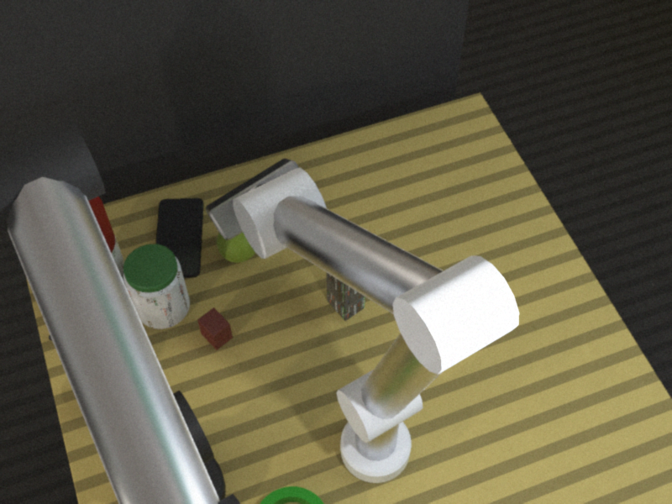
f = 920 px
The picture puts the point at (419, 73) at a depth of 1.79 m.
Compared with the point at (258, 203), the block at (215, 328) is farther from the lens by 0.38 m.
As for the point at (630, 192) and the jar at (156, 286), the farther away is the point at (630, 192).
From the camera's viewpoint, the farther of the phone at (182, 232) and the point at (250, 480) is the phone at (182, 232).
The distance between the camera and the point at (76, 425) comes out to 1.37 m.
